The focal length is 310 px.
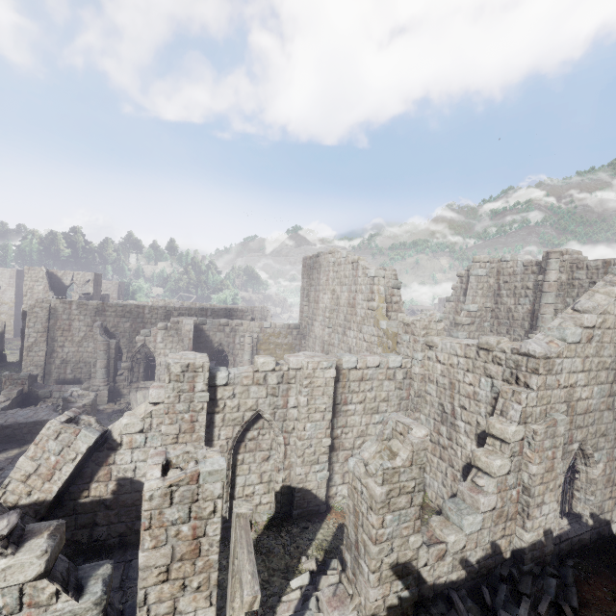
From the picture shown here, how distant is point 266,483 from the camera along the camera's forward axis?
11734 millimetres

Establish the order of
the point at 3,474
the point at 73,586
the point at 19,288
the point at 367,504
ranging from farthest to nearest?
the point at 19,288
the point at 3,474
the point at 367,504
the point at 73,586

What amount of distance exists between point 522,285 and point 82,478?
23268 mm

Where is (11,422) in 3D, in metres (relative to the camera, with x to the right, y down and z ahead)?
(-14.70, 5.65, 15.25)

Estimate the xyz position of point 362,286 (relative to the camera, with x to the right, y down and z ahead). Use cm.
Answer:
(329, -131, 1866)

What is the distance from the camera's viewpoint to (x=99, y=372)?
68.9ft

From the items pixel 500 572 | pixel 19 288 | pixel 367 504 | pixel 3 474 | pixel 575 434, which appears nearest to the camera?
pixel 367 504

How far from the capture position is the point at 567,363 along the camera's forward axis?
9641 mm

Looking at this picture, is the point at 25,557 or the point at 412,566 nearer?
the point at 25,557

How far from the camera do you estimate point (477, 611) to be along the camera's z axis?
7.84 meters

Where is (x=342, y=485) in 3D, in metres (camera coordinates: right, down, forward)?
(1.41, 7.31, 12.67)

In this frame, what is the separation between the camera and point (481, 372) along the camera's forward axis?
10867mm

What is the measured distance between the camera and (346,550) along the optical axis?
25.9 ft

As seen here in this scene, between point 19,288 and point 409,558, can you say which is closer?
point 409,558

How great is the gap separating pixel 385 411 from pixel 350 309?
25.8 ft

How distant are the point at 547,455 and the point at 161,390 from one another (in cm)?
1187

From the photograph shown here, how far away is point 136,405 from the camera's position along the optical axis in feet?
64.8

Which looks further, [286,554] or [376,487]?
[286,554]

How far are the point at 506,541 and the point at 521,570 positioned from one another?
84 centimetres

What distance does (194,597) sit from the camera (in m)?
5.46

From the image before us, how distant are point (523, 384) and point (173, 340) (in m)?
21.6

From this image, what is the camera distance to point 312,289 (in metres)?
26.0

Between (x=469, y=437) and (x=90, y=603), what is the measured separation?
11252 millimetres
